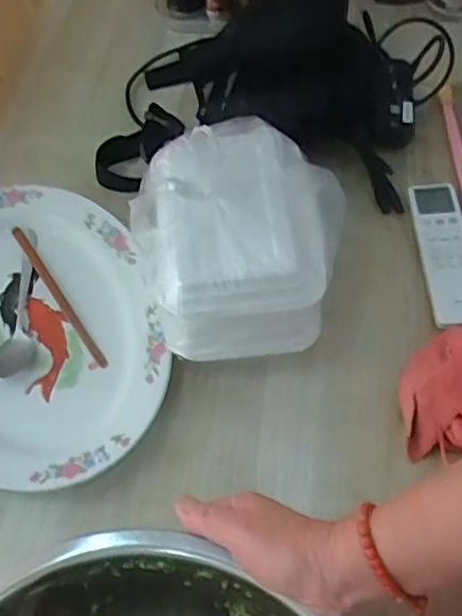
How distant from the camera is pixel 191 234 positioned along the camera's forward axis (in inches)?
20.84

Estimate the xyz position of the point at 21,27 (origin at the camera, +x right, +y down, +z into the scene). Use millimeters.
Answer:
(-330, -442, 1038)

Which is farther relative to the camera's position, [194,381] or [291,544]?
[194,381]

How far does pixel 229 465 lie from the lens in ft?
1.870

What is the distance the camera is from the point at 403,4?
976 millimetres

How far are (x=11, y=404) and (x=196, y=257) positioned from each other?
229 mm

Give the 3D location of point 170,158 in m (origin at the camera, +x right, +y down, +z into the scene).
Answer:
(-0.055, -0.134, 0.590)

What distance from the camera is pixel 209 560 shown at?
1.412ft

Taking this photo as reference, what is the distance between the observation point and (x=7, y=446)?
0.563 m

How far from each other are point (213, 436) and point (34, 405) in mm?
168

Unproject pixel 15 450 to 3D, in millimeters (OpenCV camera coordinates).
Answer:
(-186, 122, 560)

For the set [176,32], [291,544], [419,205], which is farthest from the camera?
[176,32]

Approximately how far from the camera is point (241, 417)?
23.19 inches

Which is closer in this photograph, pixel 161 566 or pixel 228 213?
pixel 161 566

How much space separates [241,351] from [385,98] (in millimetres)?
378

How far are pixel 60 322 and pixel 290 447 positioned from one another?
256 millimetres

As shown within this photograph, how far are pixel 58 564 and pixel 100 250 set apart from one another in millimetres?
337

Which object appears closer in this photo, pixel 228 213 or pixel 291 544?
pixel 291 544

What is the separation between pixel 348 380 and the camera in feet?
2.042

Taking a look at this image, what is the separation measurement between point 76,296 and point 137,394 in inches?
5.72

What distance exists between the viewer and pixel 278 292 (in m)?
0.514

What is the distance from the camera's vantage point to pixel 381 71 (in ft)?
2.458

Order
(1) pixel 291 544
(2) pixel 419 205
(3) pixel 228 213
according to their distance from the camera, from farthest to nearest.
(2) pixel 419 205 > (3) pixel 228 213 > (1) pixel 291 544
